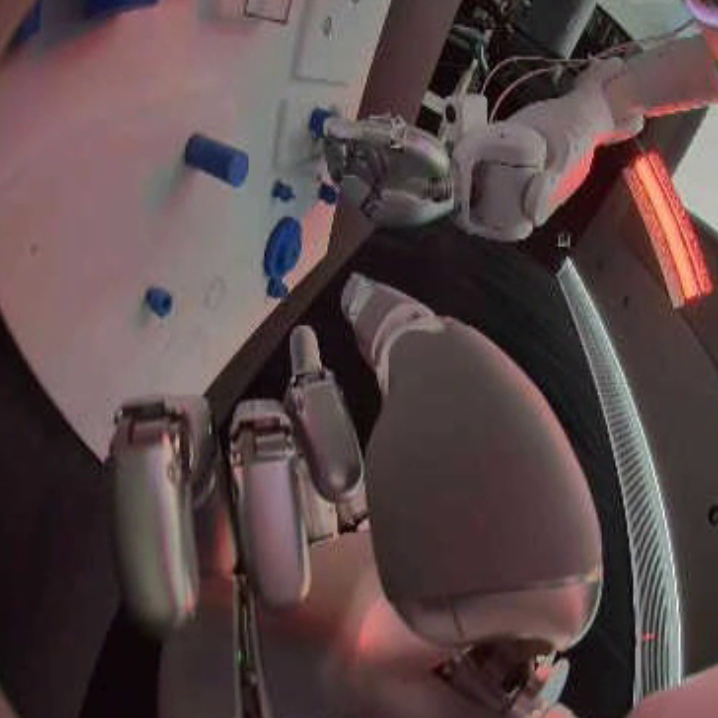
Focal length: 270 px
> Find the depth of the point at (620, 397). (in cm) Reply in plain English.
Along the camera's viewing axis, the point at (620, 397) is 124.2 cm out.
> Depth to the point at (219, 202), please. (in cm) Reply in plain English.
The distance from the camera to the point at (219, 202) is 16.7 cm.
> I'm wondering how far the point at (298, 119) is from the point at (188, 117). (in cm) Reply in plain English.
The vector from the point at (188, 117) to the point at (298, 119) has a length of 12.4 cm.
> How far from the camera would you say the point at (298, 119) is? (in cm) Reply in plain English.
From where the picture was taken, the point at (298, 119) is about 20.2 cm away.
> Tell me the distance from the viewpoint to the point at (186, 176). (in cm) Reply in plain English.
Relative to the camera, the point at (186, 176) sits at a depth of 12.5 cm.
